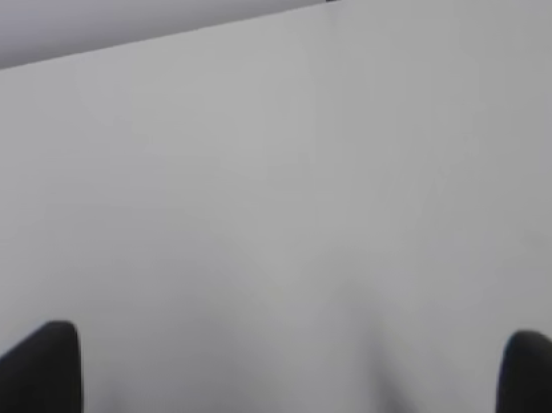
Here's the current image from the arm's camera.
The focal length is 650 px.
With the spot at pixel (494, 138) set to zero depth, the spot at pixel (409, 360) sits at -6.7 cm.
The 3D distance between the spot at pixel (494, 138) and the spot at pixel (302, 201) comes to 9.0 cm.
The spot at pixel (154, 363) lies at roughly 22.7 cm from the camera.
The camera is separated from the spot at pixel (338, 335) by 22.8 cm.
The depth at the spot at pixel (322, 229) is 26.0 cm.
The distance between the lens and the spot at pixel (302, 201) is 27.1 cm.
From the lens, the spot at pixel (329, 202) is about 26.9 cm away.
